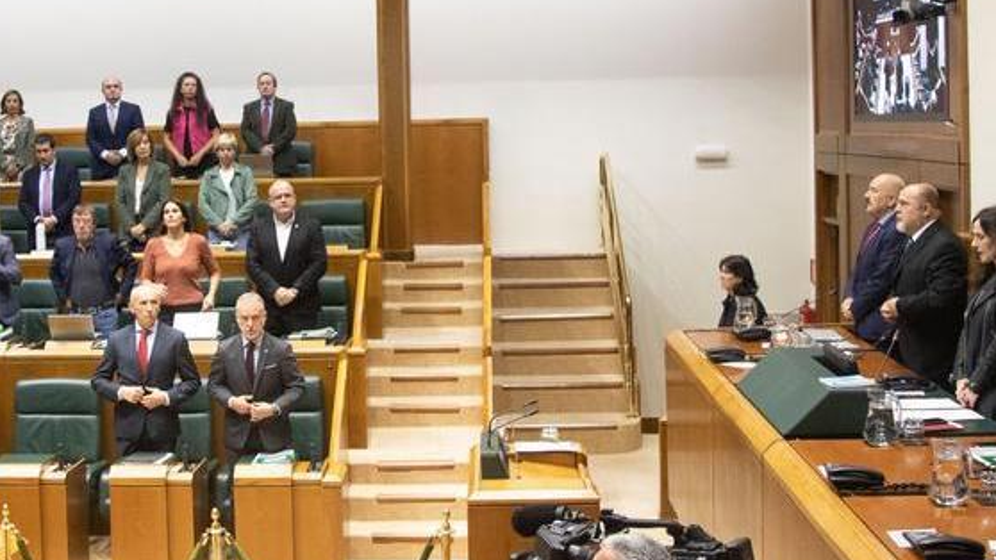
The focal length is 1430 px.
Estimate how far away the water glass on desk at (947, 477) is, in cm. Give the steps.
Endpoints: (947, 438), (947, 507)
Actual span: about 17.3 cm
Span in pixels = 507 - 438 = 69 px
Distance from the camera = focal length * actual span / span in pixels = 1430 * 17.3 / 69 = 358.5 cm
